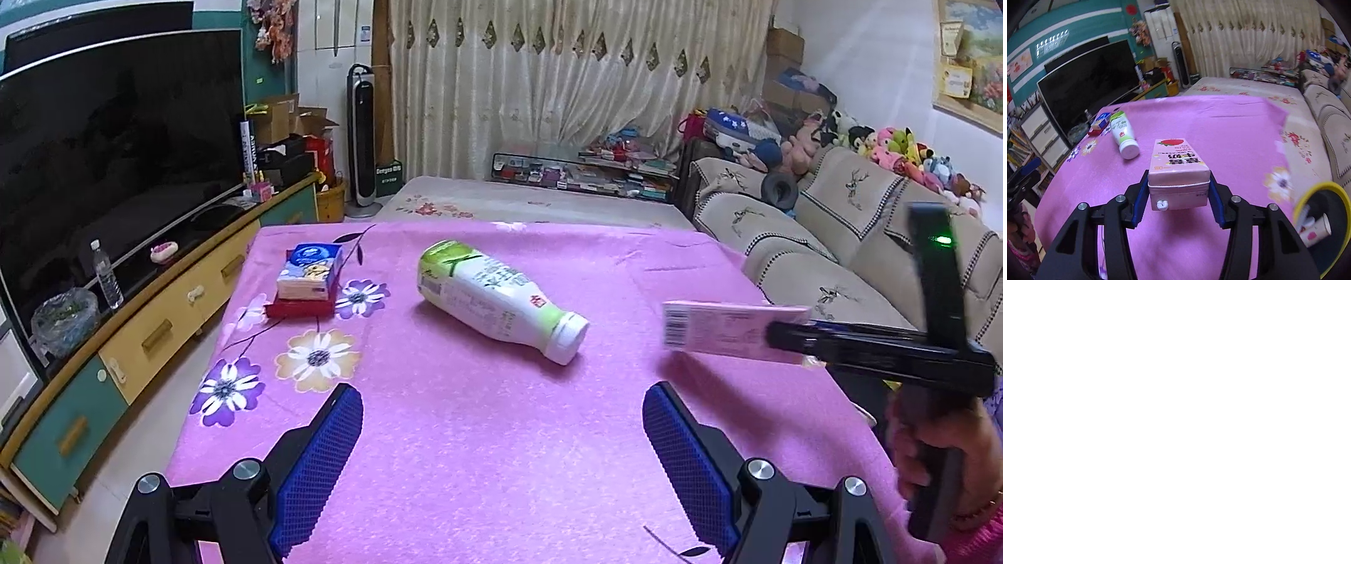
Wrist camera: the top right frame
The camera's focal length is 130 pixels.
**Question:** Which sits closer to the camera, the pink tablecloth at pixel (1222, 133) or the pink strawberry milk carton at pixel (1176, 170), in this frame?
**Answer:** The pink strawberry milk carton

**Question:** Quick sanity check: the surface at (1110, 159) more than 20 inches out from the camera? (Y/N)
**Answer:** N

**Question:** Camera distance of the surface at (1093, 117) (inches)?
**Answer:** Approx. 56.9 inches

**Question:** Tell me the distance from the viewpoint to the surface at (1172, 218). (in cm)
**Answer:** Approx. 15.9 centimetres

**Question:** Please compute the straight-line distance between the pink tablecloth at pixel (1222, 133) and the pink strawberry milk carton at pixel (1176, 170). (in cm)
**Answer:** Approx. 18.7 centimetres

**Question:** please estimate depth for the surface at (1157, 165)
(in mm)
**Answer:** Approx. 105 millimetres

